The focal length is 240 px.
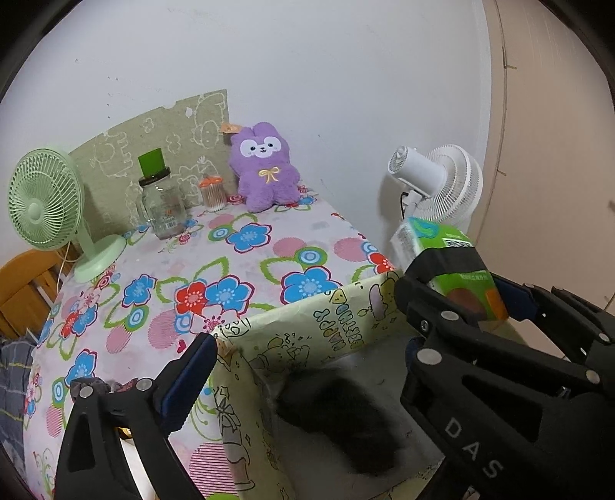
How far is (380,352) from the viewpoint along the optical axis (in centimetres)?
21.2

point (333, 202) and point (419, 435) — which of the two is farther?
point (333, 202)

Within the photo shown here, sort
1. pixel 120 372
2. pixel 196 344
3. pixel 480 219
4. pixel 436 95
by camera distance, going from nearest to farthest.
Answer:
pixel 196 344 < pixel 120 372 < pixel 436 95 < pixel 480 219

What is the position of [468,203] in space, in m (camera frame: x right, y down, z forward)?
(0.408, -0.168, 0.493)

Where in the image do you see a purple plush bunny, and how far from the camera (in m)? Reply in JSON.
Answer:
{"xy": [265, 169], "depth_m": 0.451}

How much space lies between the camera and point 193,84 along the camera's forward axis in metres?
0.37

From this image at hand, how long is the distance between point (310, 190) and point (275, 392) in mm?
469

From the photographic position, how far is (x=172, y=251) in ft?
1.30

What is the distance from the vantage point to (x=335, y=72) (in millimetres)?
464

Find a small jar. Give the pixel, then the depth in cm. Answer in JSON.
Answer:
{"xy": [213, 192], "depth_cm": 48.1}

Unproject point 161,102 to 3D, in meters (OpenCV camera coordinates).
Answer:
(-0.342, -0.384, 0.362)

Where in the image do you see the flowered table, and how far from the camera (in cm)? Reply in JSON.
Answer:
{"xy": [231, 269], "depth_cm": 34.1}

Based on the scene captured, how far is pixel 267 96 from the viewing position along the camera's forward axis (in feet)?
1.50

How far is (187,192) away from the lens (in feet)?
1.72

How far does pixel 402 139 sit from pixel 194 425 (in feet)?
2.81

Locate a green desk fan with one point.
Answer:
(46, 208)

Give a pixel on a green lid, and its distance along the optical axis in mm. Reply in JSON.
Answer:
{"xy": [152, 163], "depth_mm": 348}

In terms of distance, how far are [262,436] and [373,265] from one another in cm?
26.3

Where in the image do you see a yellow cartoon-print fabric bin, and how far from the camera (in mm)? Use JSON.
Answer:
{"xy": [292, 339], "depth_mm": 163}

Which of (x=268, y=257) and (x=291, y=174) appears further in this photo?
(x=291, y=174)

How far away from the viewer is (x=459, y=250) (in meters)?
0.12

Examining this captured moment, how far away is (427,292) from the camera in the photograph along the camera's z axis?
94mm

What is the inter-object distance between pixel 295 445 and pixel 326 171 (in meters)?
0.65
